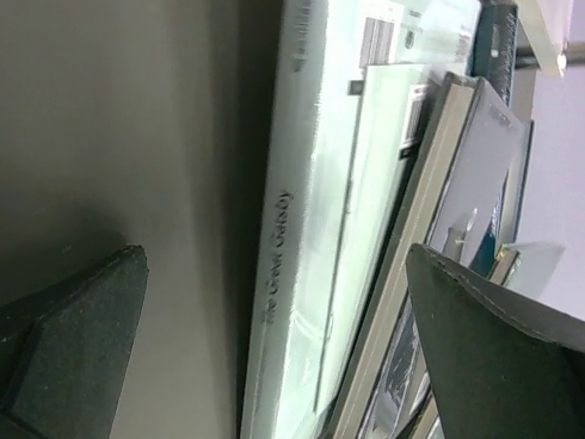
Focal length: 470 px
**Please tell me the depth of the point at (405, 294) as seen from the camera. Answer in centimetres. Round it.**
22 centimetres

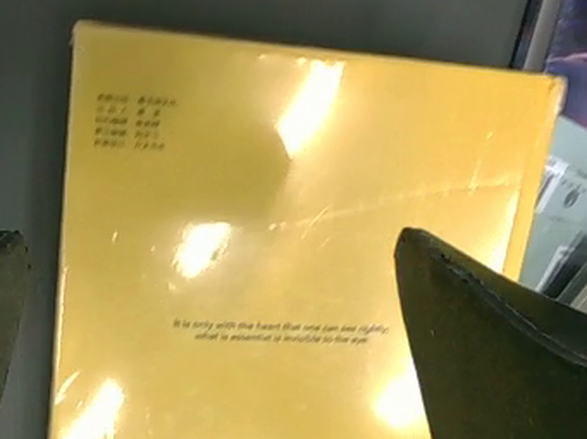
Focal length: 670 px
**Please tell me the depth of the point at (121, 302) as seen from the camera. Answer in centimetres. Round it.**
20 centimetres

